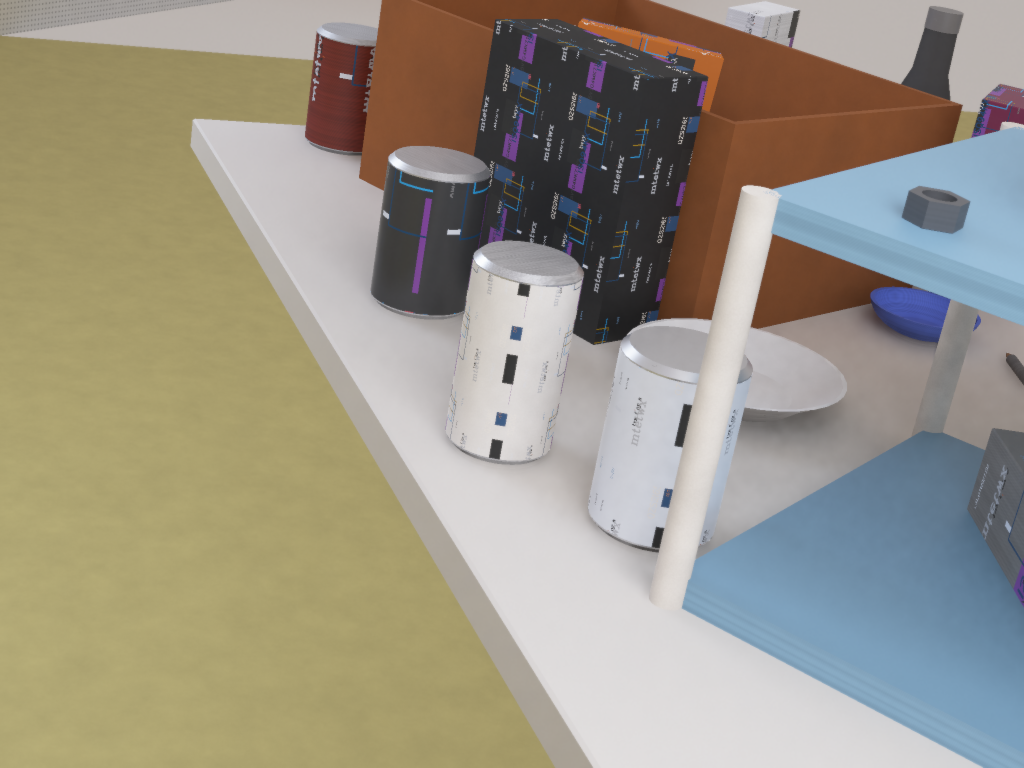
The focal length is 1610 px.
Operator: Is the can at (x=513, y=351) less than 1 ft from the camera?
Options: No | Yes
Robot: No
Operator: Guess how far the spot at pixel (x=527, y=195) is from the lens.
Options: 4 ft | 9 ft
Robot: 4 ft
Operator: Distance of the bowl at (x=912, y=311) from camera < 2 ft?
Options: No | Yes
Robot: No
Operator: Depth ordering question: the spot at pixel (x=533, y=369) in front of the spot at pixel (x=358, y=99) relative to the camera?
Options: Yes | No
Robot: Yes
